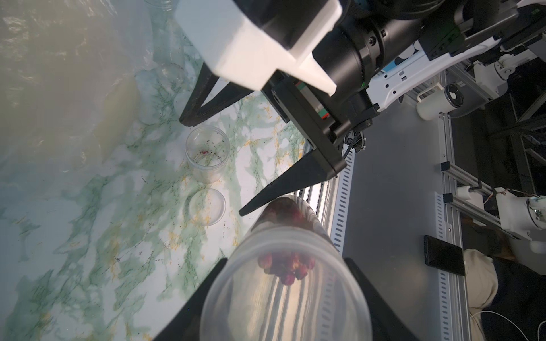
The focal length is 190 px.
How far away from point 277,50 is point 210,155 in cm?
36.7

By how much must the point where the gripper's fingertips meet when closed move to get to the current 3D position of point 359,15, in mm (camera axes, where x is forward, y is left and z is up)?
(47, -57, 151)

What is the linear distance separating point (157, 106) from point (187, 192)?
0.574 ft

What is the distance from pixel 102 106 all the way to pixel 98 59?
0.04 meters

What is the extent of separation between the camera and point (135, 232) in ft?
1.04

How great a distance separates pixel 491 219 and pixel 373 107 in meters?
0.68

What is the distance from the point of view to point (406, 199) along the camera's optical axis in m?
0.59

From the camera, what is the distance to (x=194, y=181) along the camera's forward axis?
37.6 centimetres

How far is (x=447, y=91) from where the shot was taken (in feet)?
2.15

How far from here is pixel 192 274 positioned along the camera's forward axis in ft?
1.09

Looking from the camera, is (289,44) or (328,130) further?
(328,130)

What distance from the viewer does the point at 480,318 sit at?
0.63 meters

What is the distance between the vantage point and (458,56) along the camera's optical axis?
30.6cm

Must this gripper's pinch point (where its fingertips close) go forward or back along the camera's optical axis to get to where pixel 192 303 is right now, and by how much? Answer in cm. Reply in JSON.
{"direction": "back", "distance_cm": 3.0}

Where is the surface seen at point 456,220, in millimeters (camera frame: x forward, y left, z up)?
(655, -596, -194)

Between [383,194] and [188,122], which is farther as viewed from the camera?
[383,194]

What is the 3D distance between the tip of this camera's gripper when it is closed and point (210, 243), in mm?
309

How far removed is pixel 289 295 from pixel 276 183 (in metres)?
0.09

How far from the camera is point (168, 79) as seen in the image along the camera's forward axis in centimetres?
40.8

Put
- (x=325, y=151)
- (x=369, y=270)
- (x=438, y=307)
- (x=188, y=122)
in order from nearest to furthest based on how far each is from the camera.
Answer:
(x=325, y=151) → (x=188, y=122) → (x=369, y=270) → (x=438, y=307)

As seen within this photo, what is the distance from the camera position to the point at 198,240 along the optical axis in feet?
1.15

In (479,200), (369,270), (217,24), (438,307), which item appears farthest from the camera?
(479,200)

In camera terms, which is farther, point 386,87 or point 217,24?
point 386,87

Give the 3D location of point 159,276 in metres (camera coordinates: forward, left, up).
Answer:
(0.315, 0.202, -0.180)

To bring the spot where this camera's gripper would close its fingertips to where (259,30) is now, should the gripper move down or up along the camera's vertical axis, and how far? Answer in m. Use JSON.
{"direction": "up", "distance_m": 0.089}

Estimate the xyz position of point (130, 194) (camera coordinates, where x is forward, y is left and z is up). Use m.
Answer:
(0.329, 0.261, -0.055)

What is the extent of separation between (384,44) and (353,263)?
0.470ft
